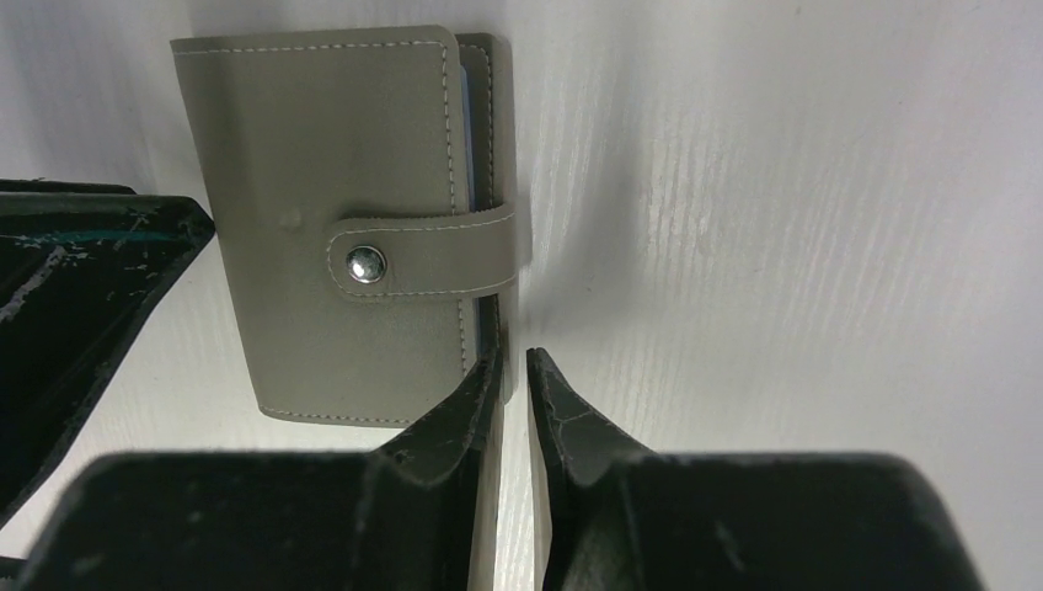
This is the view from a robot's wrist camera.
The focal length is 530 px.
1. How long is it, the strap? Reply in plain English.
Best guess, 2 inches.
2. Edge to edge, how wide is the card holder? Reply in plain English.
Somewhere near 3 inches.
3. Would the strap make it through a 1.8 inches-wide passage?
yes
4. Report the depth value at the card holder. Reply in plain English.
5 inches from the camera.
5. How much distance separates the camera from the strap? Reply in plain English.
5 inches from the camera.
